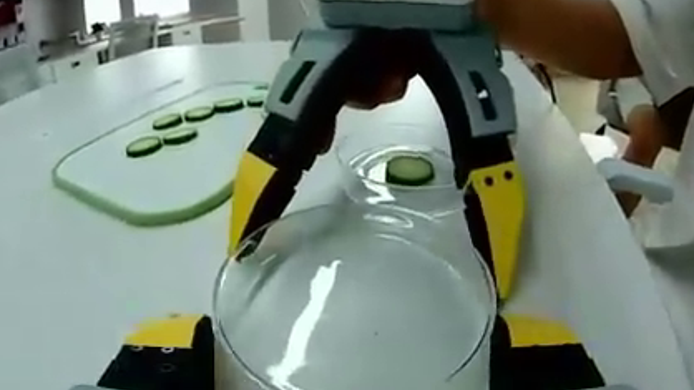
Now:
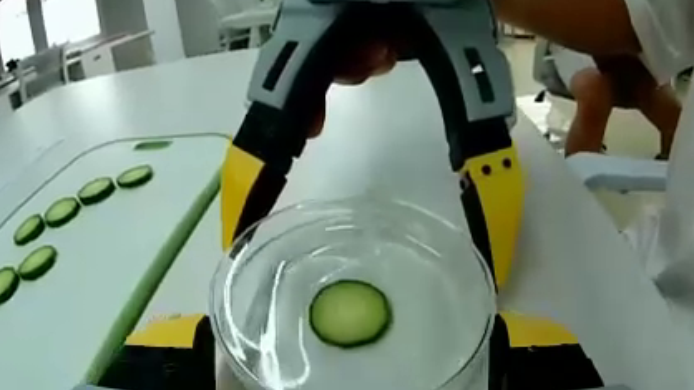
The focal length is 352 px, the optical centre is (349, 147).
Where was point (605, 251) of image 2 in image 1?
[584, 178]
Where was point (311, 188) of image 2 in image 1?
[392, 120]
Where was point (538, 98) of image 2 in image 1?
[599, 131]
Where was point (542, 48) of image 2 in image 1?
[607, 83]
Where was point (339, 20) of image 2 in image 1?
moved
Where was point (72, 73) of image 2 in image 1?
[161, 42]
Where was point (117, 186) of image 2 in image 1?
[245, 104]
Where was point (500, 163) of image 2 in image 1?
moved
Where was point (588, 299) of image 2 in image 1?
[563, 194]
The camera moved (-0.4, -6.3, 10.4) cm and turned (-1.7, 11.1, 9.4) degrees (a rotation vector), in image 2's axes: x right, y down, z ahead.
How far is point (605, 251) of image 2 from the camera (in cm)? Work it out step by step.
In image 1: (584, 178)
Lens distortion: too large to triangulate
Estimated depth ~ 14.0 cm
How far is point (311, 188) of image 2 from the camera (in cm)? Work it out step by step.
In image 1: (392, 120)
Lens distortion: small
Without the rotation = (392, 120) rotated by (1.7, -11.1, -9.4) degrees = (318, 109)
Disparity in y = 109 - 188 = -79 px
Pixels from centre = 109 - 147 = -38 px
Depth = (focal length * move down - pixels from centre * move ahead) / disparity = (352 * (-6.3) - (-38) * 10.4) / (-79) = (-2217.6 - (-395.2)) / (-79) = -1822.4 / (-79) = 23.1 cm
